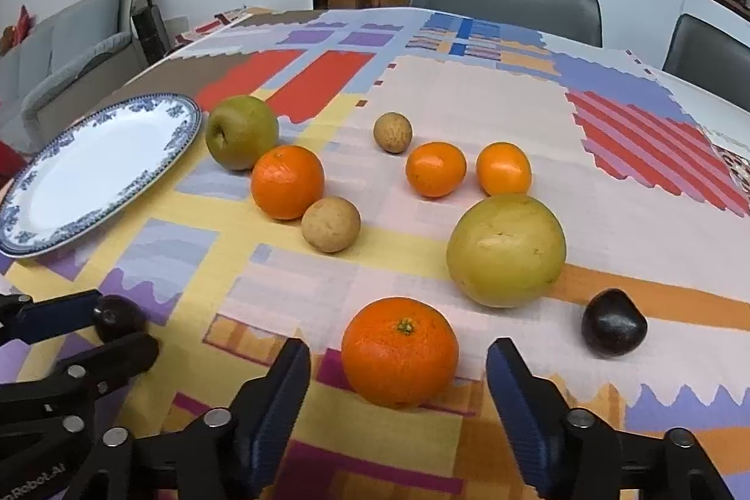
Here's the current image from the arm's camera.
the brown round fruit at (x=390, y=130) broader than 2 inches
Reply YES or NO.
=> NO.
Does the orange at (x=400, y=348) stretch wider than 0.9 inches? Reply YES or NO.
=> YES.
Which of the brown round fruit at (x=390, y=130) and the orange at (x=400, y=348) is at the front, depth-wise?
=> orange
